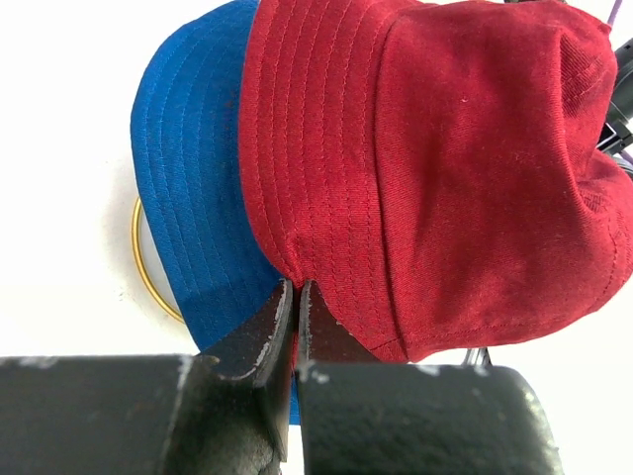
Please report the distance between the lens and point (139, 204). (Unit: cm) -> 26.6 cm
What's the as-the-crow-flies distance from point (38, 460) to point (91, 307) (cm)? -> 23.5 cm
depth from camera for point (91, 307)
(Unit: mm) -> 232 mm
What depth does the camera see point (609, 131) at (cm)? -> 34.9 cm
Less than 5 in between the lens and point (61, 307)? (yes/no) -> no
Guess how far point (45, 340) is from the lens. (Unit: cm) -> 21.0 cm
